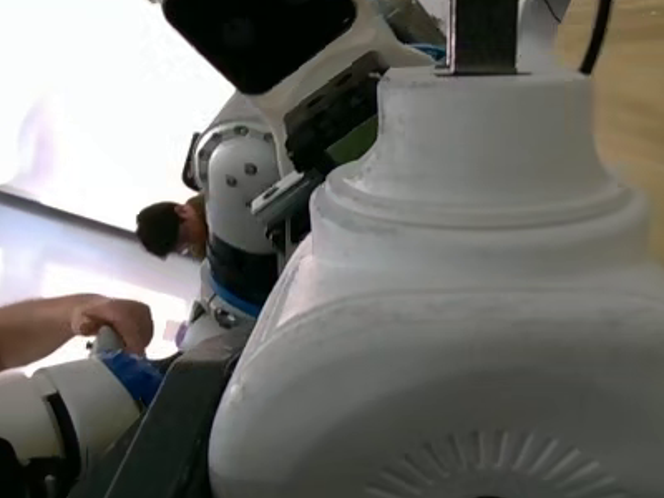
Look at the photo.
Could you estimate how far the spot at pixel (324, 483) is from the camera (cm)? No need to be exact.

6 cm

So how much further back is the spot at pixel (322, 141) than the spot at pixel (580, 130), then (cm)? No need to be exact.

12 cm

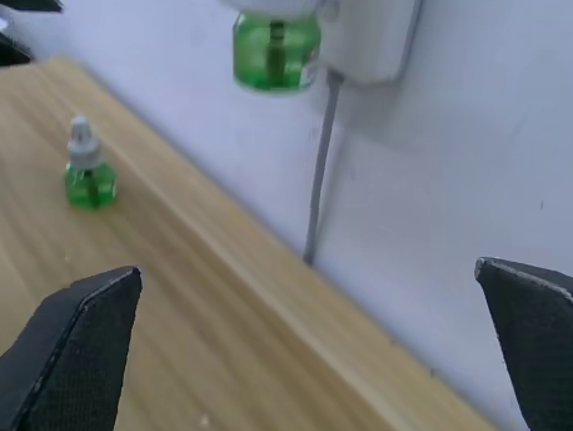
Could you estimate how far the spot at pixel (564, 395) is from the camera (cm)? No need to be exact.

7 cm

